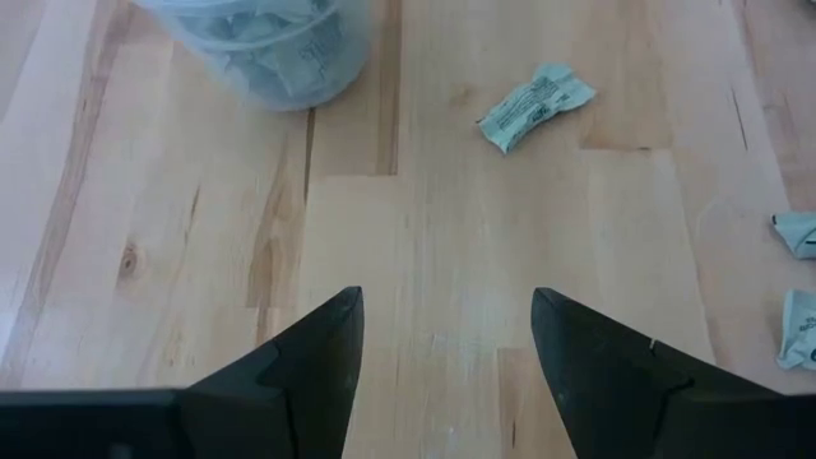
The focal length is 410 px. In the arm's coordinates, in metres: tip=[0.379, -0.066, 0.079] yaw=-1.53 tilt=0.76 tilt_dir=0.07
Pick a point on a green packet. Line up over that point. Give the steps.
Green packet: at (556, 93)
Going straight down, the gripper lands at: (441, 347)
Error right in the image: about 0.061 m
Error up in the image: about 0.121 m
Image right, in the arm's axes = (cos(yaw), sin(yaw)) = (cos(-1.53), sin(-1.53)) = (0.041, -0.999)
Image up, in the arm's axes = (-sin(yaw), cos(yaw)) = (0.999, 0.041)
Move = error right * image right + error up * image up = 0.061 * (0.041, -0.999) + 0.121 * (0.999, 0.041) = (0.123, -0.056) m
New position = tip + move = (0.379, -0.066) + (0.123, -0.056) = (0.502, -0.122) m
Length of the move = sqrt(0.123^2 + (-0.056)^2) = 0.135 m
Already lined up (within 0.02 m)? 0.135 >= 0.02, so no
